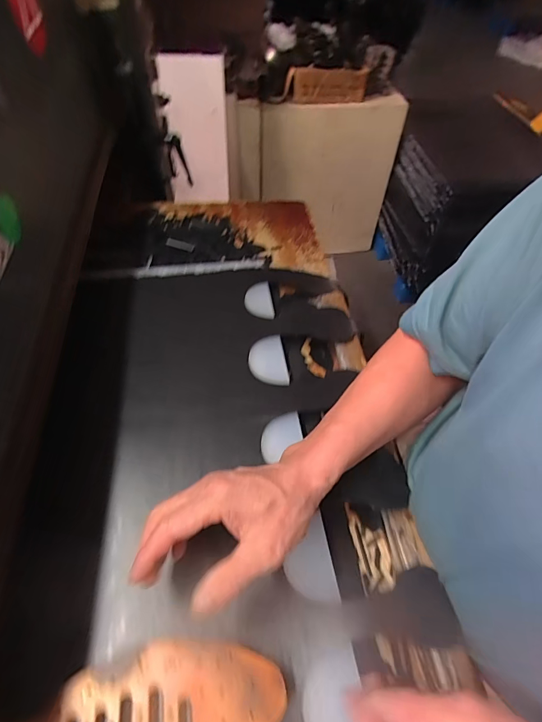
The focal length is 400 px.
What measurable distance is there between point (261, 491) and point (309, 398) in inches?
7.56

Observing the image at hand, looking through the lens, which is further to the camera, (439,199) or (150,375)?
(439,199)

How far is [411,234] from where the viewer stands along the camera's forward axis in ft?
5.19

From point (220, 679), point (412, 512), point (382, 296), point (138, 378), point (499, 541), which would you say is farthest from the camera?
point (382, 296)

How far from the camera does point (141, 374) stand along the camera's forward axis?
19.76 inches

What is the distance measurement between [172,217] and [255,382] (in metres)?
0.41

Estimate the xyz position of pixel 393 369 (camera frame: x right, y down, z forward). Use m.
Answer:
(0.118, 0.008, 0.383)

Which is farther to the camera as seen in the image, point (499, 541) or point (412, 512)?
point (412, 512)

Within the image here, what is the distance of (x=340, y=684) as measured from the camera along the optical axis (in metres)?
0.30

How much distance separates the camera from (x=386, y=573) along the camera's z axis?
0.39m

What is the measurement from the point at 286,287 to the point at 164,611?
44.6 centimetres

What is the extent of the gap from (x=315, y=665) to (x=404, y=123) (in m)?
1.89

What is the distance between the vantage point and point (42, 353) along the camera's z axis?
1.462 ft

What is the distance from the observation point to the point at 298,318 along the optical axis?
0.56 metres

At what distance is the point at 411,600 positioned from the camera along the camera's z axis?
1.125 feet

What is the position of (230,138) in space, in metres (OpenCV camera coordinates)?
(-0.160, -0.887, 1.582)

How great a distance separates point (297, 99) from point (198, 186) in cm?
53.8

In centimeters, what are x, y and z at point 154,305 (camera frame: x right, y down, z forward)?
(-16.8, -8.0, 57.1)

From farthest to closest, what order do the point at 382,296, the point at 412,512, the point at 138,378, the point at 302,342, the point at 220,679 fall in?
the point at 382,296 → the point at 302,342 → the point at 138,378 → the point at 412,512 → the point at 220,679

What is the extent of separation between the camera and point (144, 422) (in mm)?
437

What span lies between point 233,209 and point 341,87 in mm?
1049

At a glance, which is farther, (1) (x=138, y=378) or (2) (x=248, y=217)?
(2) (x=248, y=217)

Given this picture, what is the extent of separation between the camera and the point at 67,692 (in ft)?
0.93
